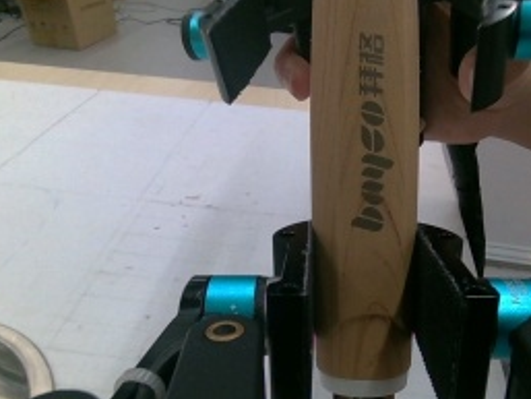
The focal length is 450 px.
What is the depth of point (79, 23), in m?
2.442
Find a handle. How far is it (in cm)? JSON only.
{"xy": [364, 38], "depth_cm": 8.2}
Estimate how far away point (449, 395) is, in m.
0.072
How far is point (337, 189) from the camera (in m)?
0.084
